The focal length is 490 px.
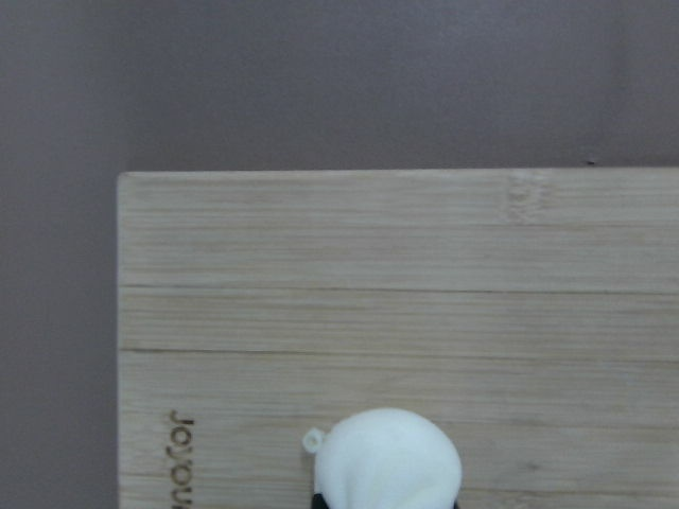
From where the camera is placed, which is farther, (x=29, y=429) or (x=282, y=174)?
(x=29, y=429)

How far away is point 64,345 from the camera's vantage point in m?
0.195

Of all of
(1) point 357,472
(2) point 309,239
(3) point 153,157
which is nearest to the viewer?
(1) point 357,472

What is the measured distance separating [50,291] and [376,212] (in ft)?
0.439

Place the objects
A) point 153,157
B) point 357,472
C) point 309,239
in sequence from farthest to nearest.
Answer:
point 153,157 > point 309,239 > point 357,472

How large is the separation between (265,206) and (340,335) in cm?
5.3

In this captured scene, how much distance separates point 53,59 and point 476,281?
0.608 feet

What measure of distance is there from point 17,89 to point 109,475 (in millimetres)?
159

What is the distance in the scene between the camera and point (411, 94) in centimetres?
18.6

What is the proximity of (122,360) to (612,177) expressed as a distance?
0.183 meters

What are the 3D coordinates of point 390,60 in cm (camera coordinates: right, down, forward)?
(1.9, -7.3, 18.7)

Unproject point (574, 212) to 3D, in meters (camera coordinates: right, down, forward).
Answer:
(0.079, -0.014, 0.166)

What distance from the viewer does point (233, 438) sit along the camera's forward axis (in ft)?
0.571

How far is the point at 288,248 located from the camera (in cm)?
17.3

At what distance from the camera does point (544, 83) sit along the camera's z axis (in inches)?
7.20

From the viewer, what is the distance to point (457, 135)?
0.607 ft

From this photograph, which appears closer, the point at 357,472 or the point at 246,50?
the point at 357,472

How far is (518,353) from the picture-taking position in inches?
6.58

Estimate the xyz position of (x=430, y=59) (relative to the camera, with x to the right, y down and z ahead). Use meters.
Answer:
(0.034, -0.073, 0.186)

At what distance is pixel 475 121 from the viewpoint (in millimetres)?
184

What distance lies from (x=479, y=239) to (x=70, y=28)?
17.9 centimetres

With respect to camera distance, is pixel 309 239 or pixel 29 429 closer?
pixel 309 239

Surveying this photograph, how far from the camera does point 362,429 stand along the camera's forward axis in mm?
160
